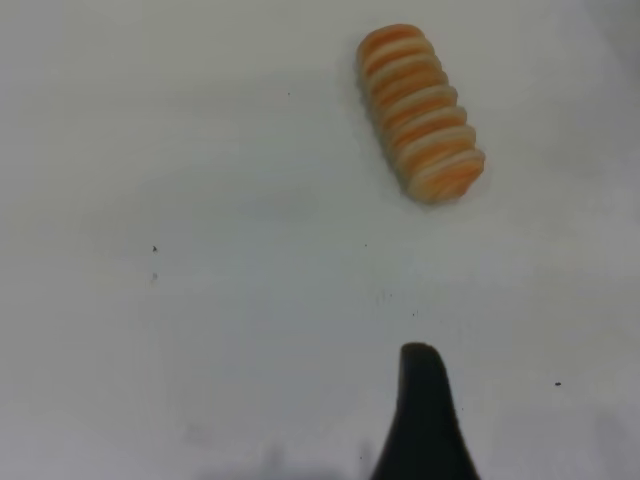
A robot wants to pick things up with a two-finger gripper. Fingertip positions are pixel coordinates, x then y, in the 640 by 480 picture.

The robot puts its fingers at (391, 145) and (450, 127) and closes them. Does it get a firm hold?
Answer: No

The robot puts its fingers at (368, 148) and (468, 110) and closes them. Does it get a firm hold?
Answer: Yes

